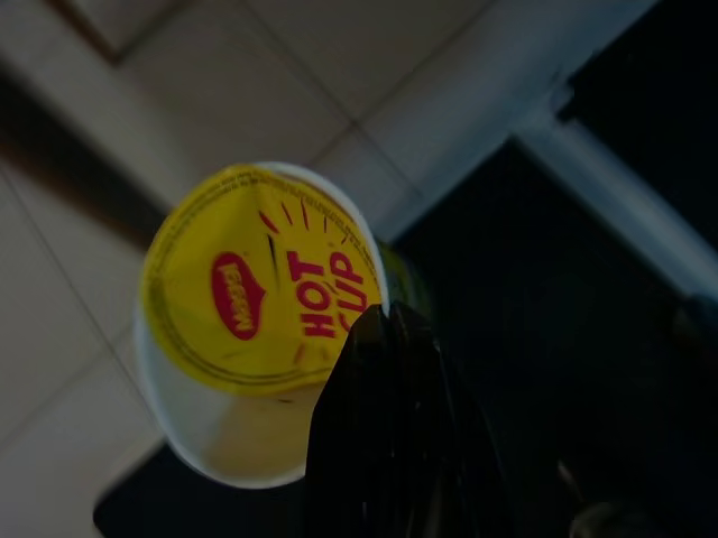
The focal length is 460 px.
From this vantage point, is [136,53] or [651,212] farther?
[136,53]

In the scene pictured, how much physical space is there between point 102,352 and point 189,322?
0.72m

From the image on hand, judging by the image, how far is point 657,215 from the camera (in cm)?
50.5

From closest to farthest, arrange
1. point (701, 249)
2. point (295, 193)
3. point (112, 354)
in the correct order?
point (295, 193) → point (701, 249) → point (112, 354)

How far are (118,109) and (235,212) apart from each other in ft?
2.73

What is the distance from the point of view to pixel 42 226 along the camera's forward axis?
0.82 m

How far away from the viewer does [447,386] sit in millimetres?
78

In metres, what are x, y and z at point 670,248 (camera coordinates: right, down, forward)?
(0.330, -0.018, 0.495)

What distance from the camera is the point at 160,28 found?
83.2cm

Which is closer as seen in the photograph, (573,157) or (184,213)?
(184,213)

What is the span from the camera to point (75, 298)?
78.2 cm

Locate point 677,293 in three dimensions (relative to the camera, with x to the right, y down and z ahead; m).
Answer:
(0.330, 0.029, 0.484)

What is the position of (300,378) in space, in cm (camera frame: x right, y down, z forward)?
(-2.1, 3.7, 14.9)

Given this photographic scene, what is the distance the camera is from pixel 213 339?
0.14 m

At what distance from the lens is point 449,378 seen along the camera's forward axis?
0.263 feet

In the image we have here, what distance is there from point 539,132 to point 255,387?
1.744ft

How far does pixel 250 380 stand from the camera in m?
0.15

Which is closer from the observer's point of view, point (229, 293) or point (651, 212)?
point (229, 293)

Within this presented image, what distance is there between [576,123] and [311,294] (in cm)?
52.0

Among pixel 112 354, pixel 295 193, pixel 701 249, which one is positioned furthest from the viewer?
pixel 112 354

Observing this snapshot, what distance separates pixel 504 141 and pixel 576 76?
0.12 m

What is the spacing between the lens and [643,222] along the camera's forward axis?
50.9 cm
